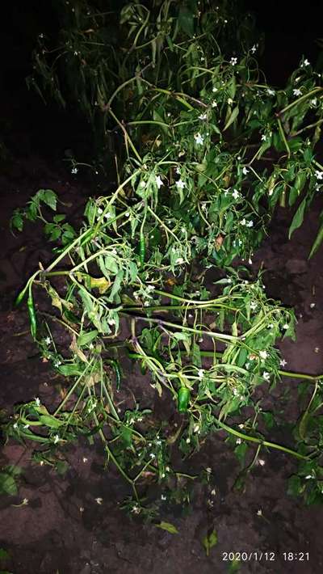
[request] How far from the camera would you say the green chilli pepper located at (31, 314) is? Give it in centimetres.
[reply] Its depth is about 106.5 cm.
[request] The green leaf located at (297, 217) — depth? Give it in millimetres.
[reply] That's 1065 mm.
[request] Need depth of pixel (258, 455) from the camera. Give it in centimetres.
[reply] It's about 129.6 cm away.
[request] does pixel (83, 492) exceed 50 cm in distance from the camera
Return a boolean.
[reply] true
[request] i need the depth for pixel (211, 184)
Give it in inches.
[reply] It's 47.4 in away.
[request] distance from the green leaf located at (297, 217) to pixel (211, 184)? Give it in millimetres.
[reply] approx 199 mm
